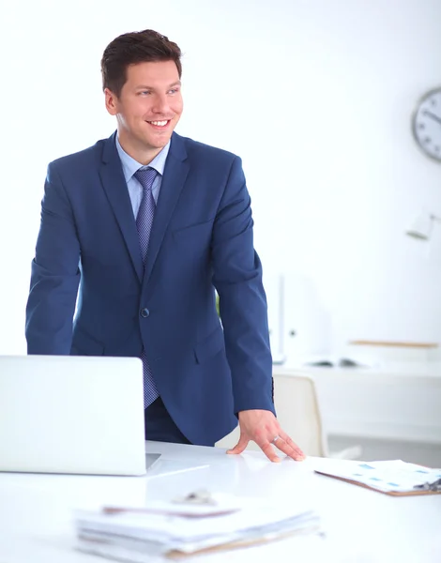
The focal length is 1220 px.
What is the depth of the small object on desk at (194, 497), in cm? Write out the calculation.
Endpoints: (172, 500), (216, 500)
Physical size ≈ 7.3 cm
Size in the image = 216 − 172 = 44 px
Distance from the camera = focal length × physical size / size in the image = 1220 × 7.3 / 44 = 202.4 cm
